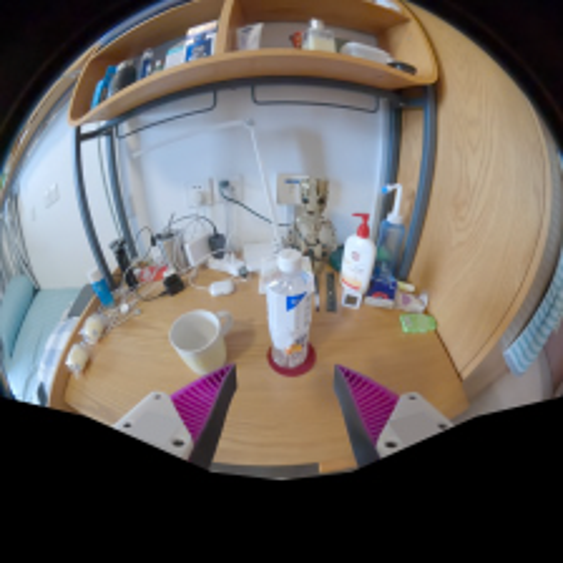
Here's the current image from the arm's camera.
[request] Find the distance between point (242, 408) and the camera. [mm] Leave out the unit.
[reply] 302
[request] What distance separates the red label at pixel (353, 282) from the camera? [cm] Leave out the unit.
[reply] 49.8
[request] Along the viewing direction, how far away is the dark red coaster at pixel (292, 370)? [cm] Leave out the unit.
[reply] 35.8
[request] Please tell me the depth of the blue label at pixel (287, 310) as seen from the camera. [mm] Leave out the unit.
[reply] 280
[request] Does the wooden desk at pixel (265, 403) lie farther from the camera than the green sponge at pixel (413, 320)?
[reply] No
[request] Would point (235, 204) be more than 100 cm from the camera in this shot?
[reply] No
